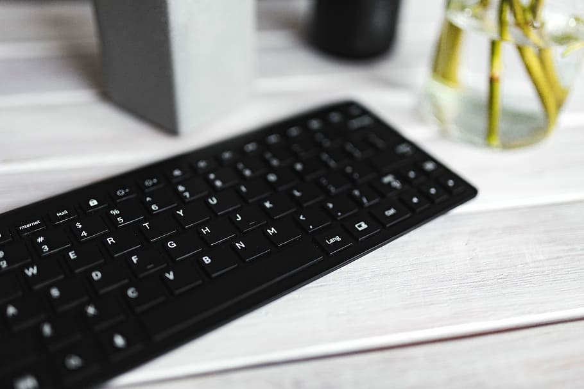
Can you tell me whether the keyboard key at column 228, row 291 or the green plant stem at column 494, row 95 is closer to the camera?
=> The keyboard key.
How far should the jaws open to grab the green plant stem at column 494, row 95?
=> 0.006m.
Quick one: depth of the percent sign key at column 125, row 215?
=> 0.402m.
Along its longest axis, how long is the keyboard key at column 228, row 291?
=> 0.084m.
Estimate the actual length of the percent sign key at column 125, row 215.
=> 0.015m.
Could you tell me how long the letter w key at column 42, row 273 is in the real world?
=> 0.016m.
